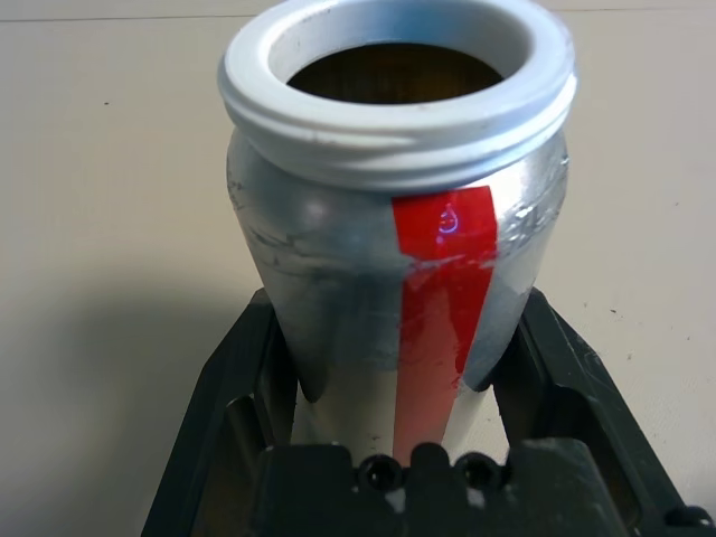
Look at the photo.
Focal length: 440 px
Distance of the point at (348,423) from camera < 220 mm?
Yes.
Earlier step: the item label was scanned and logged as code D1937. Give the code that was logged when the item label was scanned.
D1937
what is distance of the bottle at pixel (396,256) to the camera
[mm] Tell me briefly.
Looks like 58 mm.
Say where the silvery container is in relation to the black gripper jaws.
Between the jaws
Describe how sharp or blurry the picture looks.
Slightly soft, with smeared detail
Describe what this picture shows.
A black gripper is around an open silvery container with a thick white rim and a red stripe, above a plain beige surface.
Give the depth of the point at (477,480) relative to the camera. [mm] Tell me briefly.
About 60 mm.
